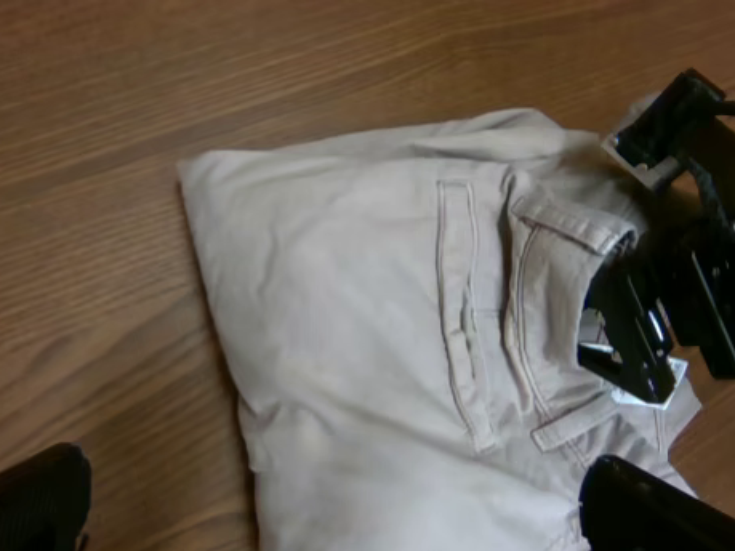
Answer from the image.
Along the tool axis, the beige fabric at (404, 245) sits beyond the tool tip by 21.1 cm.
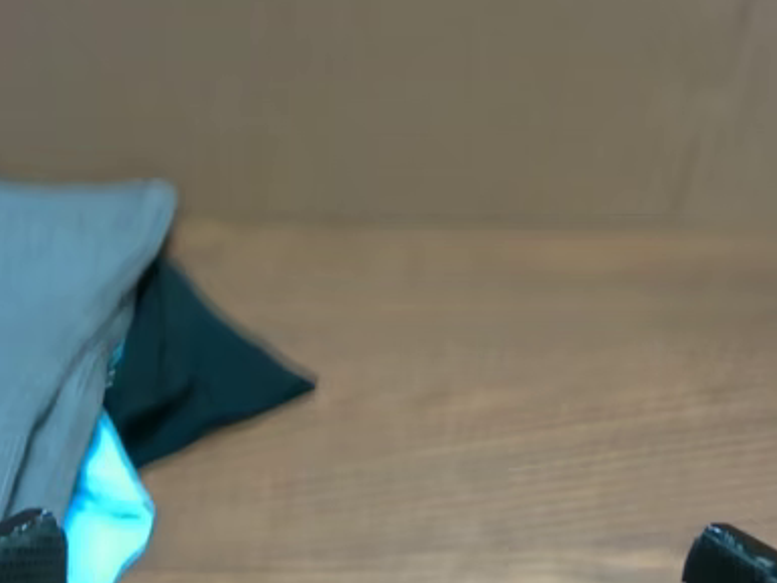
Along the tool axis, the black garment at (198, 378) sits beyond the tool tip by 25.6 cm.
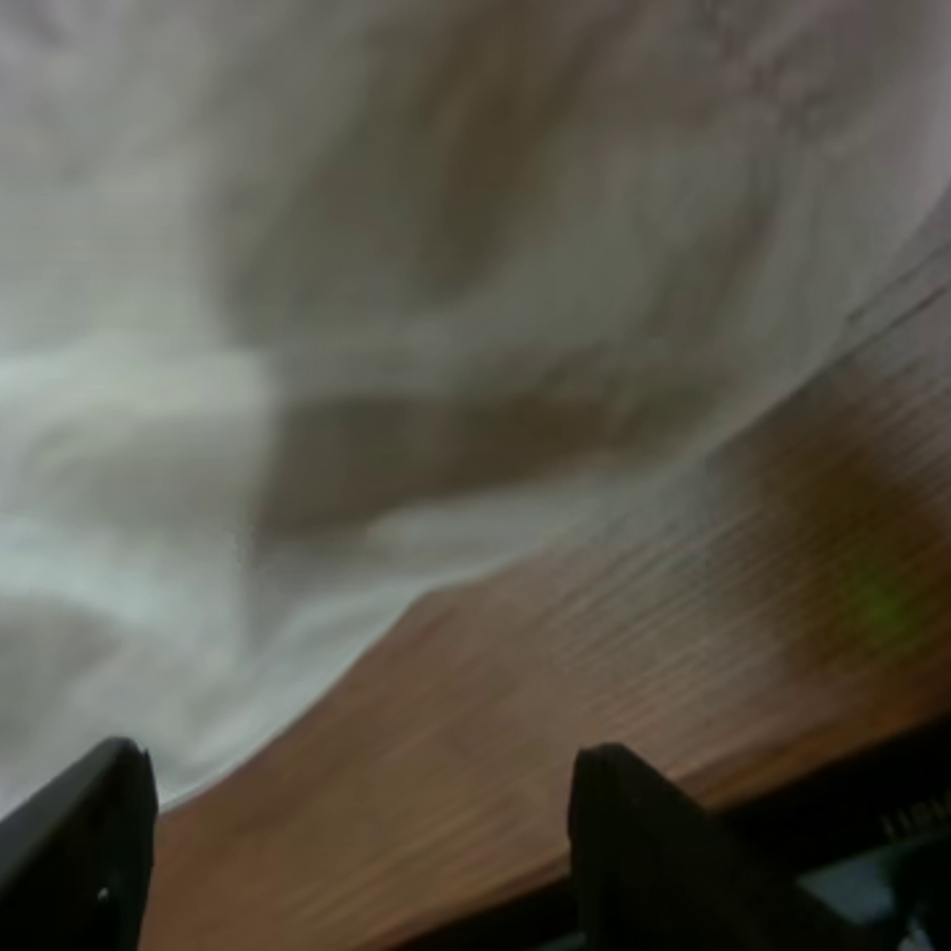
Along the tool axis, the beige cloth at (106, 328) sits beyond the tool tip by 9.8 cm.
